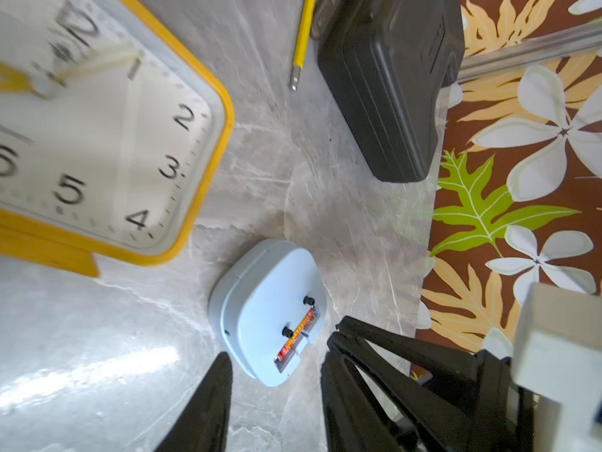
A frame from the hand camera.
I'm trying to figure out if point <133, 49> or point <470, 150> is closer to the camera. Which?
point <133, 49>
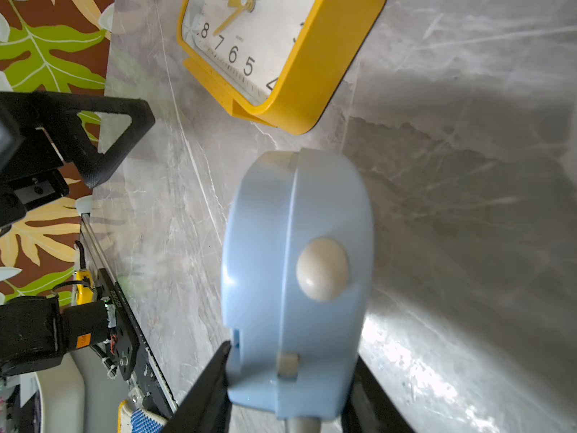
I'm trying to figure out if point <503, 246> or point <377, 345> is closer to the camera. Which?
point <503, 246>
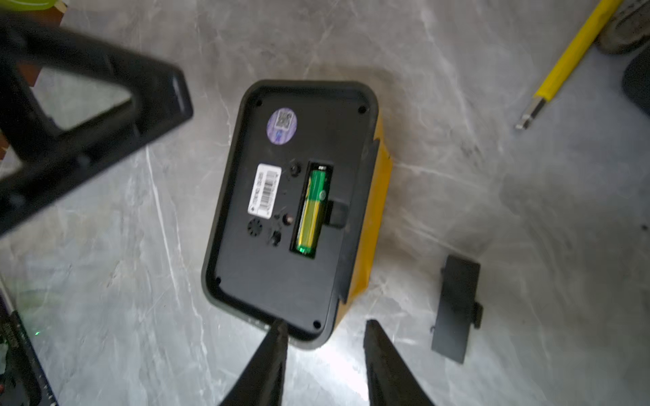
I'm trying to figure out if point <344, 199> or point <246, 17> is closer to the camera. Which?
point <344, 199>
